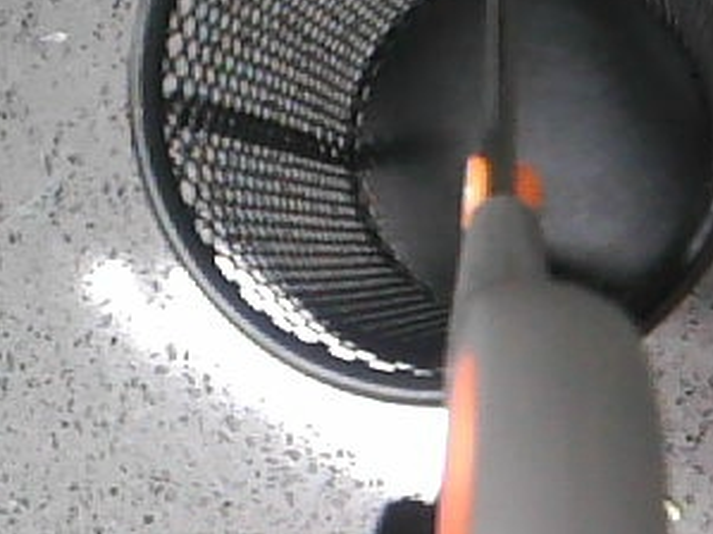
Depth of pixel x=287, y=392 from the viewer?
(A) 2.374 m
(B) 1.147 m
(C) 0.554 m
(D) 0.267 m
(D)
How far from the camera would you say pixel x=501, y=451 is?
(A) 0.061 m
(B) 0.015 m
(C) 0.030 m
(A)
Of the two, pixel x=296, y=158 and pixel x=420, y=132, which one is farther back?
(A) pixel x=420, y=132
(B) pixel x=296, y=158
(A)
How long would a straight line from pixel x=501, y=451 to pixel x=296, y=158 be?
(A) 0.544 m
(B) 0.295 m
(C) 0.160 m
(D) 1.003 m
(C)
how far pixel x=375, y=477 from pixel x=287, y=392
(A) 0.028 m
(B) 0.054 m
(A)
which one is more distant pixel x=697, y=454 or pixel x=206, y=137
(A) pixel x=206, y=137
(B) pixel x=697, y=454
(B)
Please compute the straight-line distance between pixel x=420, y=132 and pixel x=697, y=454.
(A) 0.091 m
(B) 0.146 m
(A)
